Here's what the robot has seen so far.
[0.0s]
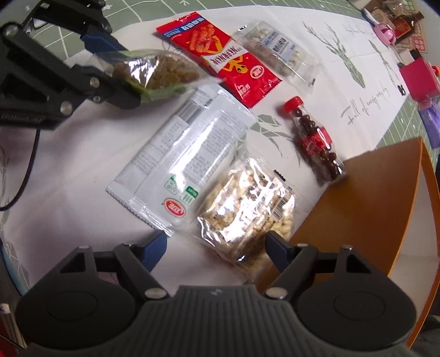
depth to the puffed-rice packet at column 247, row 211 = 15.8 cm
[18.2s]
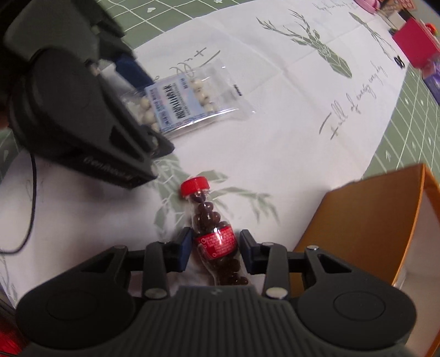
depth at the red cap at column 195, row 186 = 14.2 cm
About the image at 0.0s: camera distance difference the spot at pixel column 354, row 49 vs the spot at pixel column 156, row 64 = 19.0 cm
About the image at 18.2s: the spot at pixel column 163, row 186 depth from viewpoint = 17.0 cm
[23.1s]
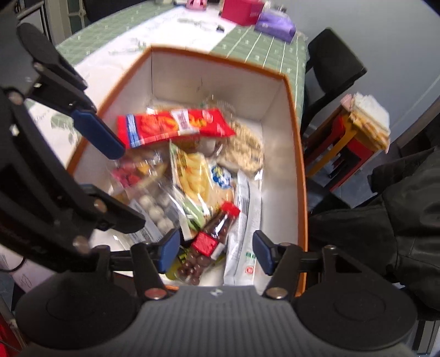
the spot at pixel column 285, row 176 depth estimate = 21.6 cm
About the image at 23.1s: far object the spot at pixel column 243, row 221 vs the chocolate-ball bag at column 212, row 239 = the spot at pixel column 243, row 221
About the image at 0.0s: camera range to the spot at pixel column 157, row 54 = 10.5 cm
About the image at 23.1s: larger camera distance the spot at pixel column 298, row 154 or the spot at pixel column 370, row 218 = the spot at pixel column 370, row 218
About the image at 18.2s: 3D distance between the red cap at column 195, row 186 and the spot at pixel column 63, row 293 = 10.9 cm
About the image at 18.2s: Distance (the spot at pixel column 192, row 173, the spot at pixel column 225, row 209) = 4.2 cm
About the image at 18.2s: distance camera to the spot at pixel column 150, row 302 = 5.1 cm
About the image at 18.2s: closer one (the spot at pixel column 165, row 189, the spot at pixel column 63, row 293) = the spot at pixel column 63, row 293
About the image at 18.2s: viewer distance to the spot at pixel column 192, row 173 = 17.5 cm
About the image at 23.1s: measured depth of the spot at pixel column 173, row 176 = 20.7 cm
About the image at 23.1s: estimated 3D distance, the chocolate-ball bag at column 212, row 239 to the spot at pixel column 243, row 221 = 4.9 cm
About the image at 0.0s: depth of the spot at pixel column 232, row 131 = 18.3 cm
